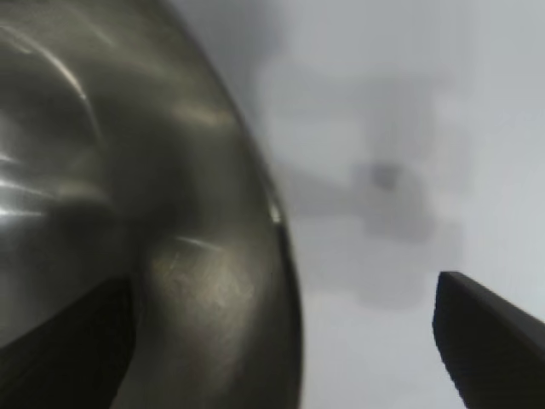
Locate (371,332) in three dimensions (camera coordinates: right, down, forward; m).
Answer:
(0.035, 0.051, 0.161)

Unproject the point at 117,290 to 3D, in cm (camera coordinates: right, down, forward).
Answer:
(-4.0, 2.4, 11.0)

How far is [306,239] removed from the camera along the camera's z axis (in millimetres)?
163

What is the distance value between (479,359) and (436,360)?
6.1cm

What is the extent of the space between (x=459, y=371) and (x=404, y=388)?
0.185ft

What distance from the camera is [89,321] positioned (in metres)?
0.096

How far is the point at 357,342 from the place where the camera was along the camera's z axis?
0.162 meters

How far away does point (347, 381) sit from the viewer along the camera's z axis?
0.164 m

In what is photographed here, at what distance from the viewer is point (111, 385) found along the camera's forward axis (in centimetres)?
10.8

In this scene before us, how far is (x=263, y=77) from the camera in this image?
0.167 metres

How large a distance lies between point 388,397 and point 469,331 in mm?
72

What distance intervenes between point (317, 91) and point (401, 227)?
5.8cm

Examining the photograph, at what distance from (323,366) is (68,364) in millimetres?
103

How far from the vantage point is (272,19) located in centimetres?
16.5

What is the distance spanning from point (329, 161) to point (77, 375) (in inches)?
4.14

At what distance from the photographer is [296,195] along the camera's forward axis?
164mm

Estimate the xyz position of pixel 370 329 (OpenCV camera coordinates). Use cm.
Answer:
(3.5, 4.9, 16.1)

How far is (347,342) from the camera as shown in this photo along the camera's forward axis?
0.163 meters

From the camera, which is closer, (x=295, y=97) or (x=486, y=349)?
(x=486, y=349)

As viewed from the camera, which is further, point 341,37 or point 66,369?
point 341,37
